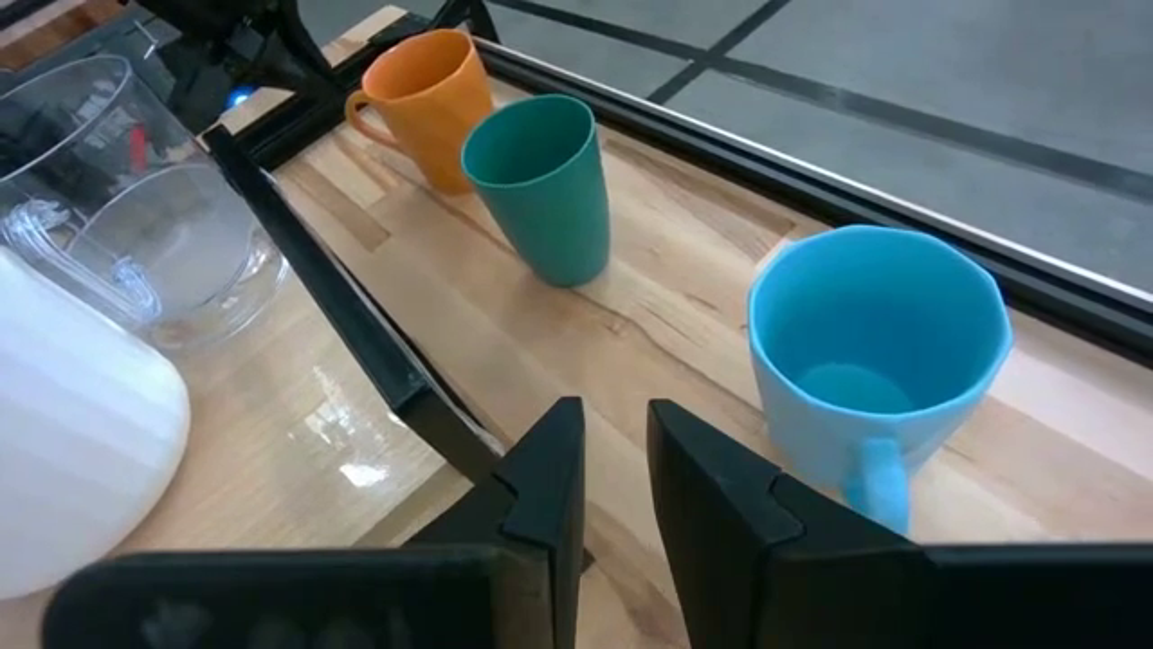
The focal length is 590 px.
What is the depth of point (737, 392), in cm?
31.5
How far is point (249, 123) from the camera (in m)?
0.61
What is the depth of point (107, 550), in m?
0.17
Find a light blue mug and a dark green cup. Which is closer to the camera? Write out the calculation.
Light blue mug: at (878, 318), depth ≈ 26.2 cm
Dark green cup: at (530, 155), depth ≈ 36.8 cm
Compare the depths: 26.2 < 36.8
Answer: light blue mug
